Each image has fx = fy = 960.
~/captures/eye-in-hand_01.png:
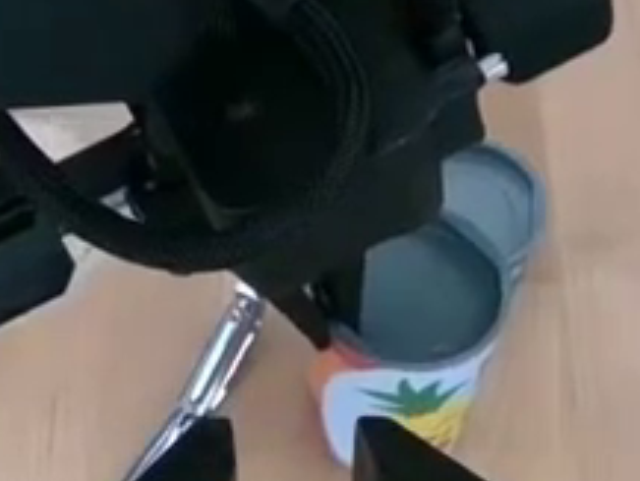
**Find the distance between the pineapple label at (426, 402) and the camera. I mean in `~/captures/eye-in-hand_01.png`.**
31.0 cm

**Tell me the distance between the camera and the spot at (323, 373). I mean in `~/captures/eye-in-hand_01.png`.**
32.0 cm

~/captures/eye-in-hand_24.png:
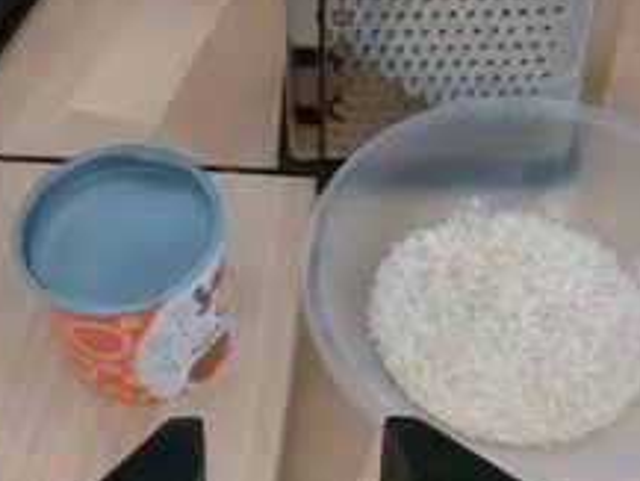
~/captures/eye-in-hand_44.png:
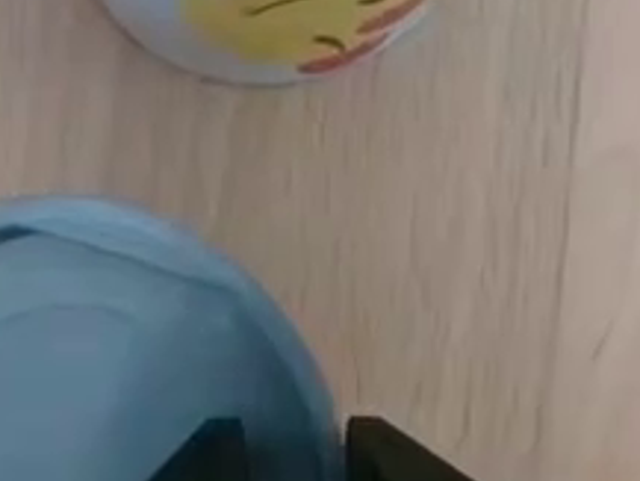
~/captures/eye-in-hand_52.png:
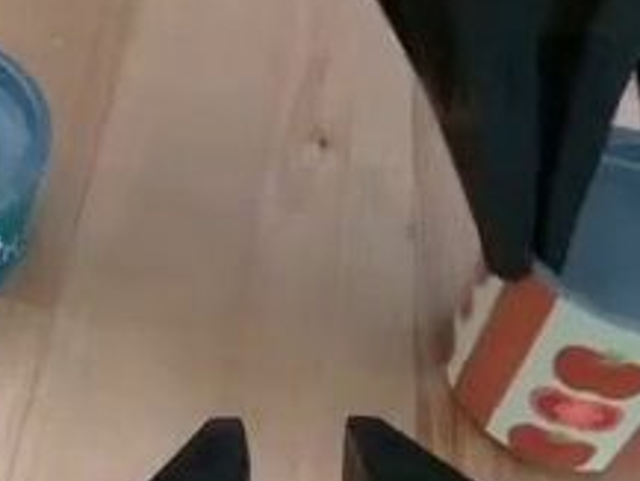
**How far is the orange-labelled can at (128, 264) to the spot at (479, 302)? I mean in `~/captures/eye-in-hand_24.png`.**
14.7 cm

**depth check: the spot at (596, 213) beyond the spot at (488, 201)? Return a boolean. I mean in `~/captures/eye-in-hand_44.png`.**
True

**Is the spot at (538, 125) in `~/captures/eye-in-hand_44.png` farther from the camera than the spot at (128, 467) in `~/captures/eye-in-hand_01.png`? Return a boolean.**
False

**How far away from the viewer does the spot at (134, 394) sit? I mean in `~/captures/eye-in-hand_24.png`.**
30.9 cm

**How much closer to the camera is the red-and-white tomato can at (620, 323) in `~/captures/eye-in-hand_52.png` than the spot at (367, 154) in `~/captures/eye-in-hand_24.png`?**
16.3 cm

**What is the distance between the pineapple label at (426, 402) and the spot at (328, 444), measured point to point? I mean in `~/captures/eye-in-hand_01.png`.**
6.0 cm

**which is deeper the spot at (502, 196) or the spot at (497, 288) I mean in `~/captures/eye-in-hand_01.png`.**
The spot at (502, 196)

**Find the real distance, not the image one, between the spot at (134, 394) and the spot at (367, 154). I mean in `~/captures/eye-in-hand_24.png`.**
12.9 cm

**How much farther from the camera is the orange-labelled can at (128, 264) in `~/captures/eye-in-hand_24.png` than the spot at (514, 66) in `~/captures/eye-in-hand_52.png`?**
9.5 cm

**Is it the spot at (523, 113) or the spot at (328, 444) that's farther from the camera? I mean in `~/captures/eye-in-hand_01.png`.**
The spot at (523, 113)

